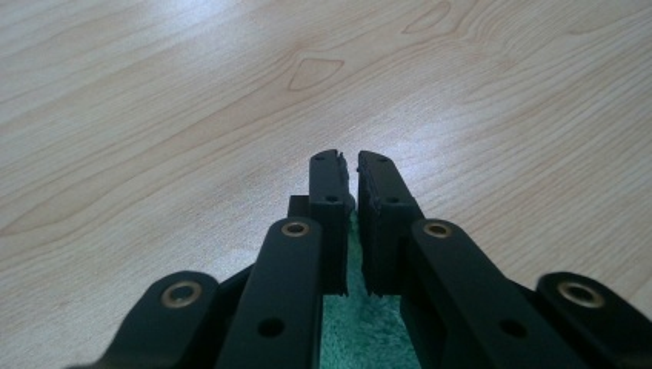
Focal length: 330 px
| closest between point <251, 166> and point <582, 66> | point <251, 166> |
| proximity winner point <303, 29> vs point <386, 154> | point <386, 154> |
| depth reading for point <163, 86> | 6in |
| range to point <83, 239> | 5in |
